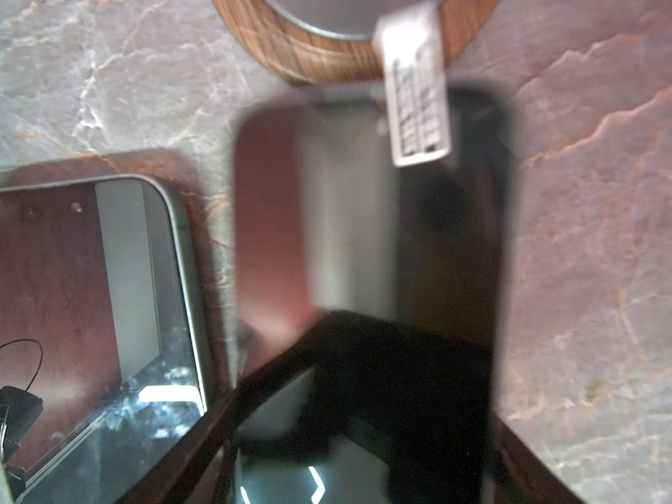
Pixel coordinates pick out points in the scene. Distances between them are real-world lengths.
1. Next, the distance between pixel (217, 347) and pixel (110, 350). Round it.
approx. 3 cm
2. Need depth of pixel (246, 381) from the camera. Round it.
approx. 9 cm
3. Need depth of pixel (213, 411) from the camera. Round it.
approx. 8 cm
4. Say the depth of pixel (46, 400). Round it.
approx. 9 cm
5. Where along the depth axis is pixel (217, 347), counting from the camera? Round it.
approx. 10 cm
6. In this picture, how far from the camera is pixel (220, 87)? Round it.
approx. 9 cm
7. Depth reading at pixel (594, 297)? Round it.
approx. 9 cm
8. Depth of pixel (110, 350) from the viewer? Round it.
approx. 9 cm
